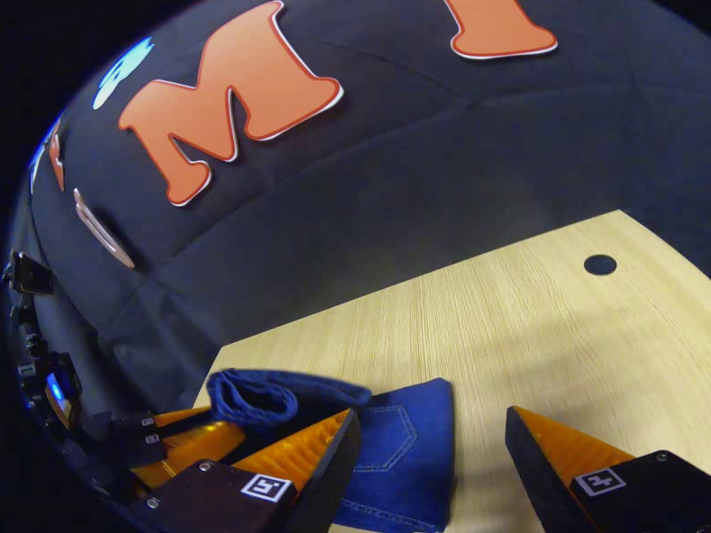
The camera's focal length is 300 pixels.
(1) Range to pixel (327, 140)? Roughly is fine.
Solution: Maybe 389 mm.
(2) Given pixel (393, 466) and pixel (267, 310), return the one farther from the camera.
Solution: Pixel (267, 310) lies farther out.
(3) So is the back pocket at (383, 438) further from the camera than 200 mm, would you say?
Solution: Yes.
